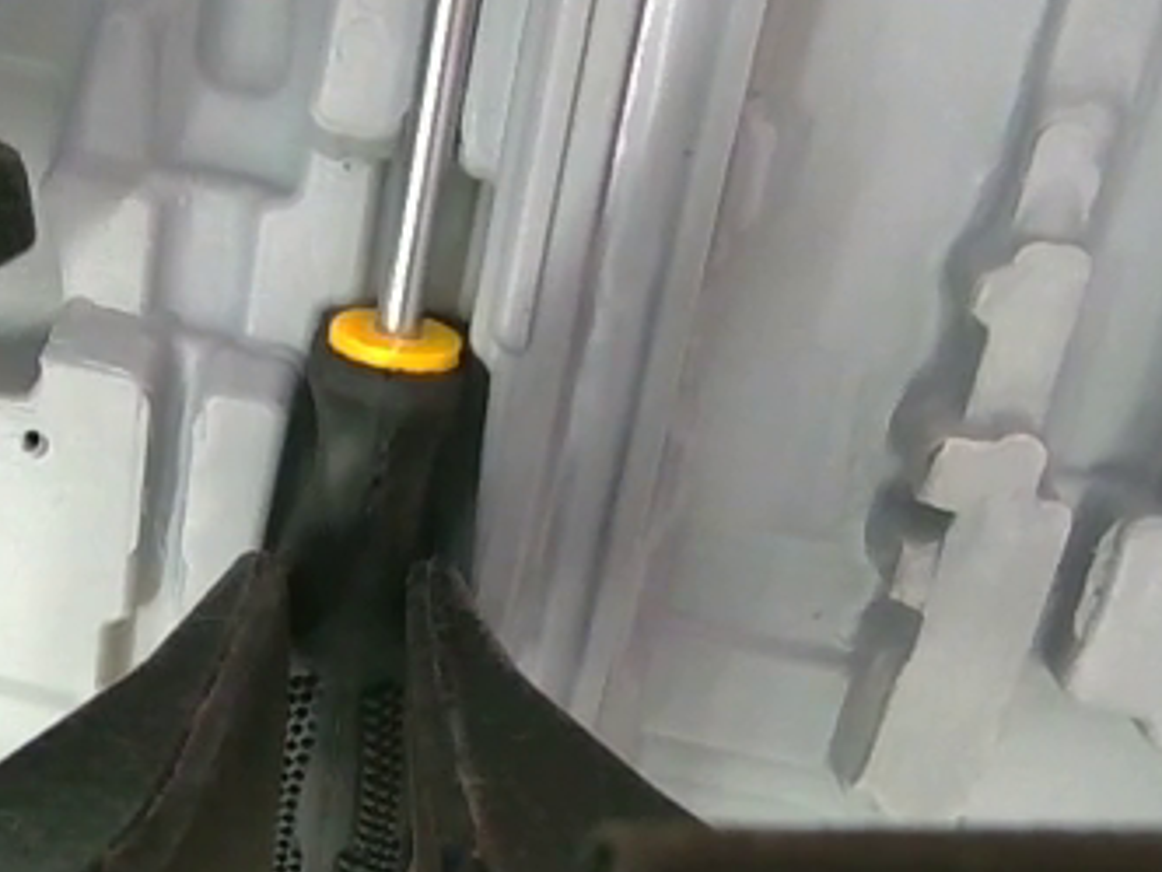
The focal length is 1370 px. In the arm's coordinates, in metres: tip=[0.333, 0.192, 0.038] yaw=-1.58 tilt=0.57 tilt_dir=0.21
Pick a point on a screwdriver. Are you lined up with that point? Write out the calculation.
Screwdriver: pixel (383, 439)
Going straight down, the gripper lands at: (347, 593)
Offset right in the image ≈ 0.005 m
Offset up in the image ≈ 0.019 m
Image right, in the arm's axes = (cos(yaw), sin(yaw)) = (cos(-1.58), sin(-1.58)) = (-0.009, -1.000)
Image up, in the arm's axes = (-sin(yaw), cos(yaw)) = (1.000, -0.009)
Move = offset right * image right + offset up * image up = 0.005 * (-0.009, -1.000) + 0.019 * (1.000, -0.009) = (0.019, -0.005) m
New position = tip + move = (0.333, 0.192) + (0.019, -0.005) = (0.352, 0.187) m
Distance to move = sqrt(0.019^2 + (-0.005)^2) = 0.01965 m
Lined up (within 0.02 m)? 0.01965 < 0.02, so yes
